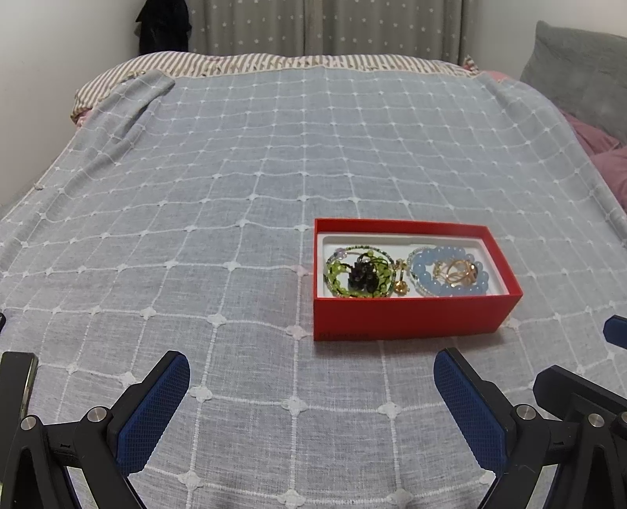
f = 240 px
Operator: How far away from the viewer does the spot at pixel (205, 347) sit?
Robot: Approx. 225 millimetres
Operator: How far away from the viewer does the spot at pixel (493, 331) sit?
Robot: Approx. 234 millimetres
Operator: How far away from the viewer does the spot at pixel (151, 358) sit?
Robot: Approx. 213 millimetres
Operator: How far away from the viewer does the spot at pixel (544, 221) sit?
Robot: Approx. 371 millimetres
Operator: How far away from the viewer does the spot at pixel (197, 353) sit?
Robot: Approx. 220 millimetres
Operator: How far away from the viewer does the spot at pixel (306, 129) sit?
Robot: Approx. 618 millimetres
